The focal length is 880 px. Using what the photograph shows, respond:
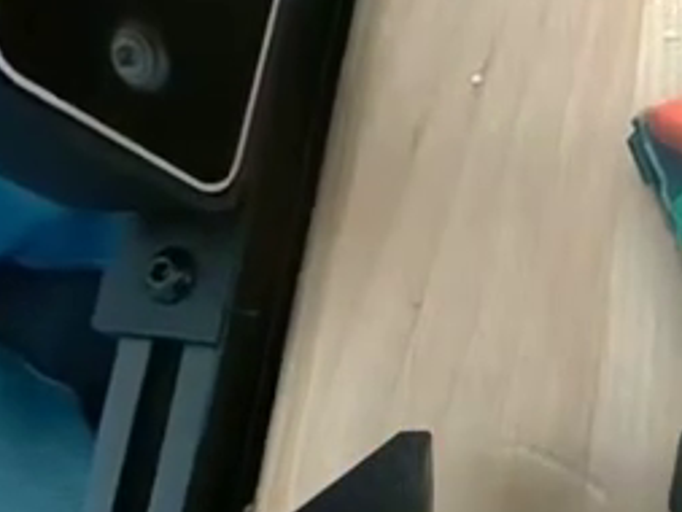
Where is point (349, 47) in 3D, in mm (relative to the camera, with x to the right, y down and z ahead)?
(2, -34, 148)

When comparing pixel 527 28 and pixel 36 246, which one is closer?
pixel 527 28

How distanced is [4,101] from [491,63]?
0.068 meters

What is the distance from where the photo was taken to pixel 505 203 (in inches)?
4.97

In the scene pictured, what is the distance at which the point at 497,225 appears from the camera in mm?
126

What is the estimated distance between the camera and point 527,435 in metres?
0.115

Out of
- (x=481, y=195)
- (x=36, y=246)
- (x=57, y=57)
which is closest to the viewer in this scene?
(x=57, y=57)

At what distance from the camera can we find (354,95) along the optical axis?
14.4 centimetres

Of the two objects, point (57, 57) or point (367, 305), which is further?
point (367, 305)

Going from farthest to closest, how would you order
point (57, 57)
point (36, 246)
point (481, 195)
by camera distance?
point (36, 246) > point (481, 195) > point (57, 57)

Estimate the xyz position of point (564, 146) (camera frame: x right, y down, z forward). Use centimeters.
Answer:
(3.3, -1.6, 12.5)

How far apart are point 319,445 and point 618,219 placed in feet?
0.177

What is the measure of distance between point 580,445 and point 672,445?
12 millimetres

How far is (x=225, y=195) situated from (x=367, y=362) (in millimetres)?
31

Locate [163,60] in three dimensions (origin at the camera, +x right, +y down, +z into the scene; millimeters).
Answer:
(-22, -25, 119)

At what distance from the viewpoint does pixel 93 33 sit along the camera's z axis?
0.110m

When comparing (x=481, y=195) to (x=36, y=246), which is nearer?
(x=481, y=195)

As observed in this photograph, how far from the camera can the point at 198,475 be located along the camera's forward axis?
5.19 inches

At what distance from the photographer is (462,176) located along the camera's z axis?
0.131m

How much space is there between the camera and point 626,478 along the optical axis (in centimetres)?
10.7

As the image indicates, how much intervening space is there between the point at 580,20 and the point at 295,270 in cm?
5.8

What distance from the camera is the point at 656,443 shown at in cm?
10.7

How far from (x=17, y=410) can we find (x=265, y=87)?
439 millimetres
